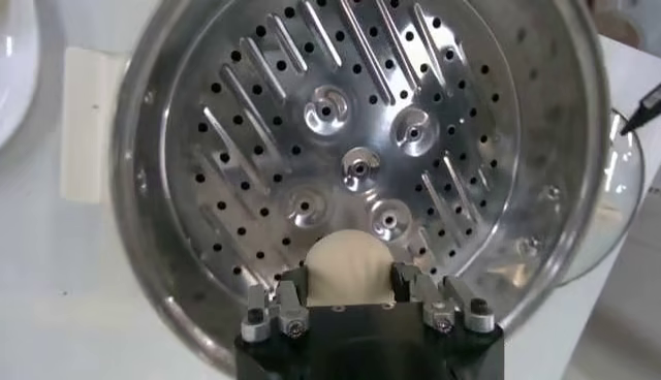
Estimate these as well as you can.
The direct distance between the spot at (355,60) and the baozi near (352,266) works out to 145 mm.
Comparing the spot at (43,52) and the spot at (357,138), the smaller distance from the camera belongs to the spot at (357,138).
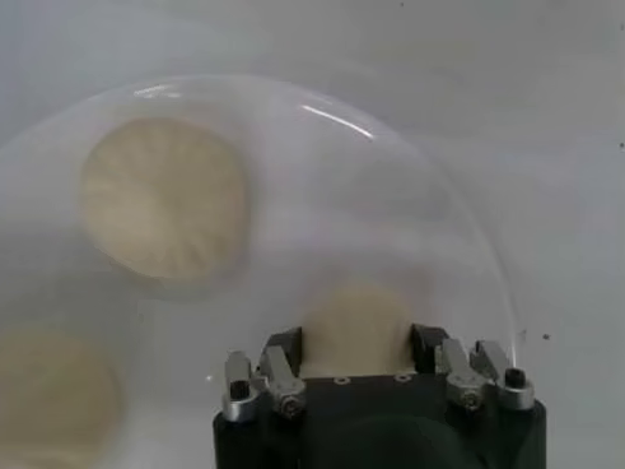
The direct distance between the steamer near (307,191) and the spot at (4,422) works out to 184 mm.
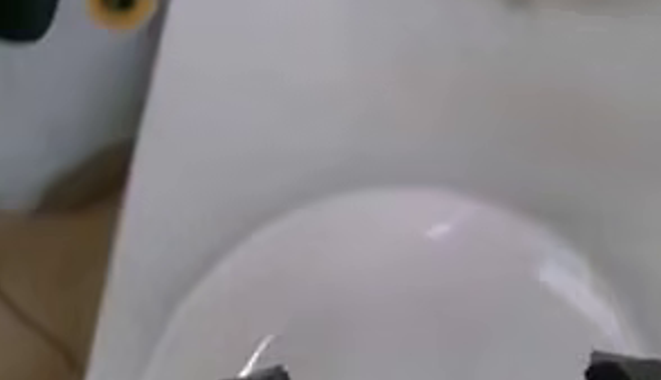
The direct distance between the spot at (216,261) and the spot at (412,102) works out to 157 mm.
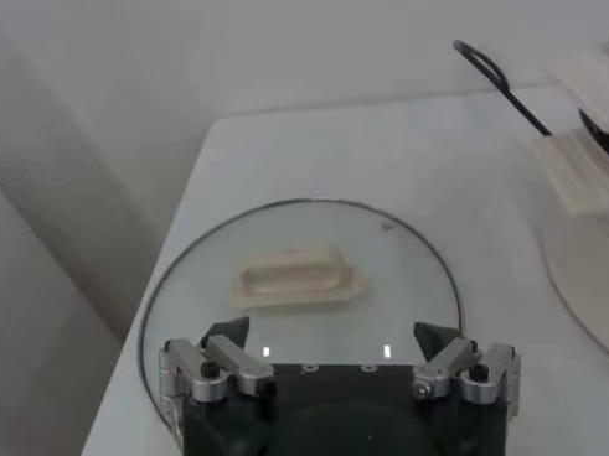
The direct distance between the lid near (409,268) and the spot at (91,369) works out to 605 mm.
